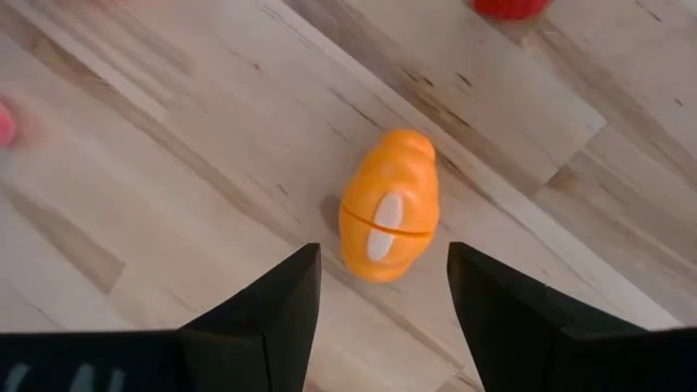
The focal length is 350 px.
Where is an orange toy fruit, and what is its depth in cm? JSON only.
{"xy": [390, 210], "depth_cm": 14.1}
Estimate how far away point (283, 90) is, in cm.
16.8
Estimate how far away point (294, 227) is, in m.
0.19
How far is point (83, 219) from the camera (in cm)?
21.5
